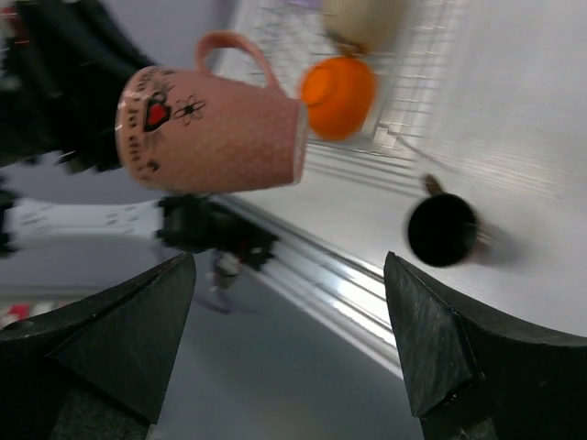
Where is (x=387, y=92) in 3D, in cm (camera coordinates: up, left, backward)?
(16.8, -11.5, -47.9)

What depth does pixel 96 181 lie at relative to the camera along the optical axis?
0.748 m

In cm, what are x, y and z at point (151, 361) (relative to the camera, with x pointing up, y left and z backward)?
(-4.4, 4.5, -10.9)

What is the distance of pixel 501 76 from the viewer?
38.4cm

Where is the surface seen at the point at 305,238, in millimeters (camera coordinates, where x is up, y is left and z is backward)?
(-31, -8, -542)

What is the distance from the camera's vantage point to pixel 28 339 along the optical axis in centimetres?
6.3

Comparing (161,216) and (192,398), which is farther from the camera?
(192,398)

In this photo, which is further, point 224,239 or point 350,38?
point 224,239

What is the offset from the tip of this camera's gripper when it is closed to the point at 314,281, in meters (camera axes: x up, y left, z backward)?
(-0.072, -0.024, -0.367)

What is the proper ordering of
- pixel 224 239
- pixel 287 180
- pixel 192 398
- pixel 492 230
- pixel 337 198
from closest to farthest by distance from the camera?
pixel 287 180, pixel 492 230, pixel 337 198, pixel 224 239, pixel 192 398

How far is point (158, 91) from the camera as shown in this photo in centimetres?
17.4

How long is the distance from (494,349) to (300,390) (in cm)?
49.5

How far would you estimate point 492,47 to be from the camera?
39.4cm

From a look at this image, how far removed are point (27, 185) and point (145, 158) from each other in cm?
65.9

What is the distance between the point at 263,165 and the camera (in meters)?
0.178

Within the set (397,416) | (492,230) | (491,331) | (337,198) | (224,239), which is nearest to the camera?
(491,331)

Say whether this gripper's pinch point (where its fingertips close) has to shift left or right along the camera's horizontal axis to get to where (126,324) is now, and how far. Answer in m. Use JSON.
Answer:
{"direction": "left", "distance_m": 0.040}

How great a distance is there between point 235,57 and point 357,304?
0.566 metres

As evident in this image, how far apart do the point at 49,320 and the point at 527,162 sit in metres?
0.402

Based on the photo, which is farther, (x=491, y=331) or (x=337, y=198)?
(x=337, y=198)

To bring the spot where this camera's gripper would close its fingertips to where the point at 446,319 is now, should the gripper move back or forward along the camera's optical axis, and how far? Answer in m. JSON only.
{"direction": "back", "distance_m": 0.064}

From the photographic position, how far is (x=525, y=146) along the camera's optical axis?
359mm

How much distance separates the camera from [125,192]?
31.25 inches

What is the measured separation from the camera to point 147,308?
10.5 cm

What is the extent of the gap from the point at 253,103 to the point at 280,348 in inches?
17.56

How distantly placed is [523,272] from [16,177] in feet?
2.647

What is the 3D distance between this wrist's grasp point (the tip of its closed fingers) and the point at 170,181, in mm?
81
